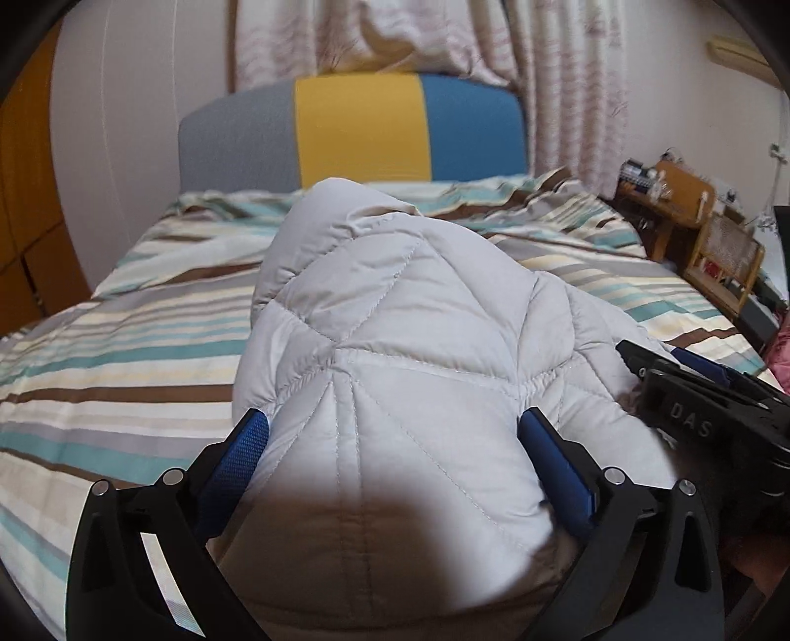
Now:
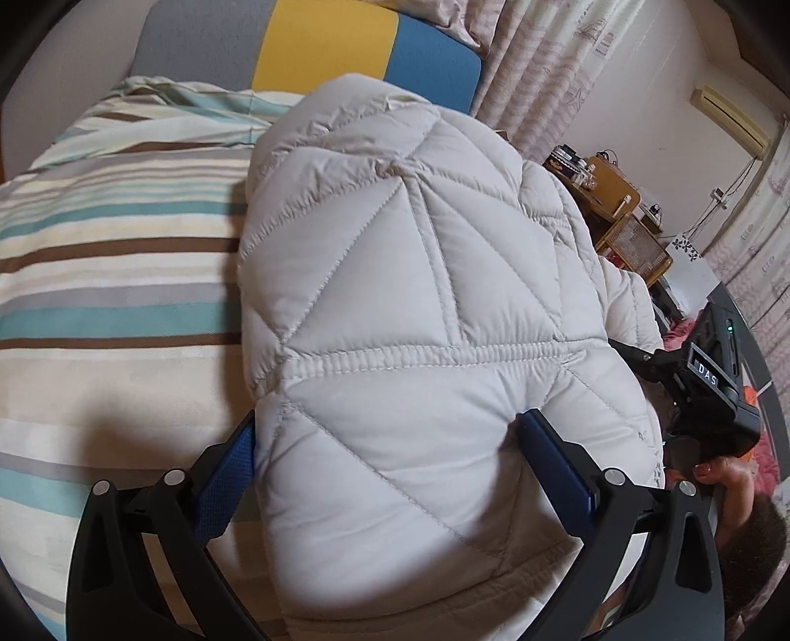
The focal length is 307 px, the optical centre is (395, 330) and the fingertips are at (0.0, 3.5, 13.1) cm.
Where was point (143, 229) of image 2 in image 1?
[177, 374]
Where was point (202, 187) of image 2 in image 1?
[232, 323]
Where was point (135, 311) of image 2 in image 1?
[164, 463]
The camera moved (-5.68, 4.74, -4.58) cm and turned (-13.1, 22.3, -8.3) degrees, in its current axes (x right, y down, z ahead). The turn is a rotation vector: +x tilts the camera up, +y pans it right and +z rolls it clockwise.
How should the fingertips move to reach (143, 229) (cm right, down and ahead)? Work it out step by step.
Same point in image 1: (177, 374)
Lens distortion: large, but it mostly cancels out here
Without the rotation = (177, 374) rotated by (13.1, -22.3, 8.3) degrees = (-94, 246)
Disparity in x = -94 - 143 = -237 px
Pixels from centre = -94 - 395 = -489 px
Depth = (focal length * move right - pixels from centre * move ahead) / disparity = (307 * (-5.68) - (-489) * (-4.58)) / (-237) = (-1743.76 - 2239.62) / (-237) = -3983.38 / (-237) = 16.8 cm
Right of the camera ≈ -19.5 cm
Down from the camera ≈ -7.9 cm
From the fingertips = (right, down, depth) - fingertips = (-19.5, -7.9, 16.8) - (0.0, 3.5, 13.1) = (-19.5, -11.4, 3.7) cm
If I closed now, would that point be between the fingertips? no
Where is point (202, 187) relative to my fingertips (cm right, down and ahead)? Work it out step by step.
Same point in image 1: (232, 323)
Lens distortion: too large to triangulate
Depth by eye ≈ 22.4 cm
Right of the camera ≈ -18.3 cm
Down from the camera ≈ -13.6 cm
From the fingertips = (right, down, depth) - fingertips = (-18.3, -13.6, 22.4) - (0.0, 3.5, 13.1) = (-18.3, -17.1, 9.3) cm
If I closed now, would that point be between the fingertips? no
